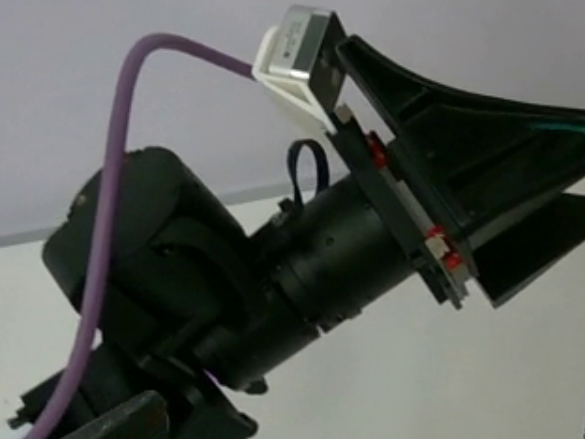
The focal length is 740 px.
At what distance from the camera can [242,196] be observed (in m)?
0.863

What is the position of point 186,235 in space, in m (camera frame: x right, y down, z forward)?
(-0.040, 0.007, 0.288)

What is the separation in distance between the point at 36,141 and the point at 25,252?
0.164 m

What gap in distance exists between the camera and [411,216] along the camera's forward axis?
0.979 feet

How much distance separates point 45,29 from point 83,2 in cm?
5.5

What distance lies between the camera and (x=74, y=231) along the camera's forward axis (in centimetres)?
29.2

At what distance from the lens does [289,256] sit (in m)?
0.326

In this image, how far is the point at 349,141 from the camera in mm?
322

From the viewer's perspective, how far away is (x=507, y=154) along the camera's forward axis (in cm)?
28.5

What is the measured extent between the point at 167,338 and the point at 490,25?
0.462 m

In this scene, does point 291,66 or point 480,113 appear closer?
point 480,113

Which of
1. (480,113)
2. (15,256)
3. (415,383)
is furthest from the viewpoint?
(15,256)

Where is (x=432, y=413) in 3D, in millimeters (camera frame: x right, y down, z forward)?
(113, 157, 574)

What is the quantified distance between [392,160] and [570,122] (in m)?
0.072

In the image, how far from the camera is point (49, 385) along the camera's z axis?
0.341 meters

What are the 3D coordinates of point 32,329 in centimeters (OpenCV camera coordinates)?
(-29.1, 12.6, 85.6)

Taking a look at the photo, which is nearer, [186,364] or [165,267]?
[165,267]

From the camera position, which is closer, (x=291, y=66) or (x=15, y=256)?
(x=291, y=66)

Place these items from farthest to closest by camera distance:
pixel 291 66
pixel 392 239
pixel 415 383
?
pixel 415 383 > pixel 291 66 > pixel 392 239

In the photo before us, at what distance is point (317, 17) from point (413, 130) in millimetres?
94

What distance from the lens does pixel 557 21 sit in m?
0.637

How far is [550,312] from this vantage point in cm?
58.6

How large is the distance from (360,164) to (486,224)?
6.6 centimetres
